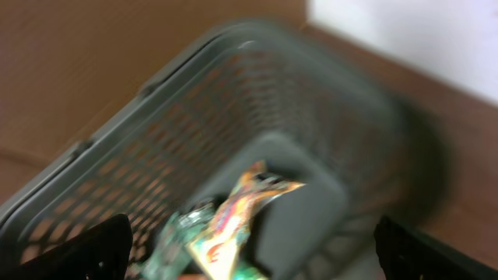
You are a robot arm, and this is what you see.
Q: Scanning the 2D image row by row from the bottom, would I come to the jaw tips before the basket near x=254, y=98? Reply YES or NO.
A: YES
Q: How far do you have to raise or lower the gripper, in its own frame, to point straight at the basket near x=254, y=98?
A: down: 5.2 centimetres
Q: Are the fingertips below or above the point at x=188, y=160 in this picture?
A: below
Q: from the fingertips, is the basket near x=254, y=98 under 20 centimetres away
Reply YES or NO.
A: NO
